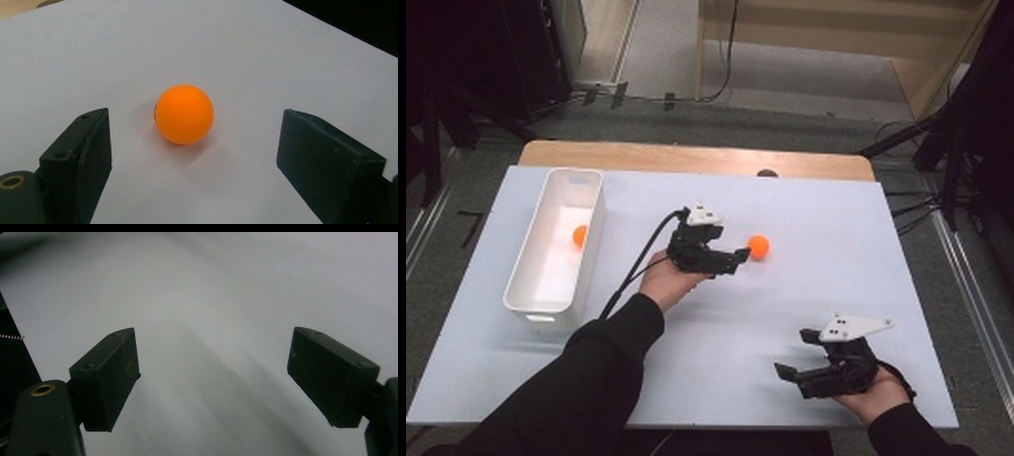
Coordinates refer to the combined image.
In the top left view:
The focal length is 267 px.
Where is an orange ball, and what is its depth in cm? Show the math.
Pixel: (184, 115)
Opposite edges: (184, 85), (184, 145)
Apparent span = 145 - 85 = 60 px
Real span ≈ 3.9 cm
Depth = focal length × real span / apparent span = 267 × 3.9 / 60 = 17.4 cm
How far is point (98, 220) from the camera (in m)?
0.149
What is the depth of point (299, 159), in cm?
9.2
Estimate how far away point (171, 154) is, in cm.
18.4
